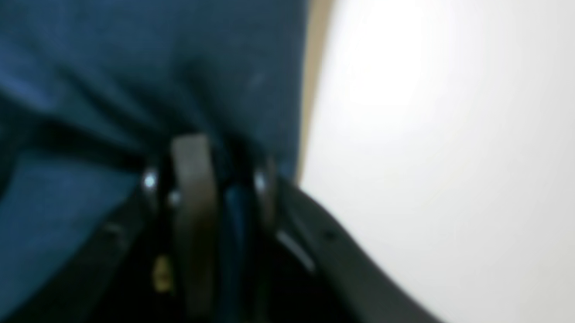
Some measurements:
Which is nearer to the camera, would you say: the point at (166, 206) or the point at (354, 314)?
The point at (354, 314)
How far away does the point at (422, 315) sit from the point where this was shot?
About 6.5 cm
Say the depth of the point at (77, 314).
About 5.7 cm
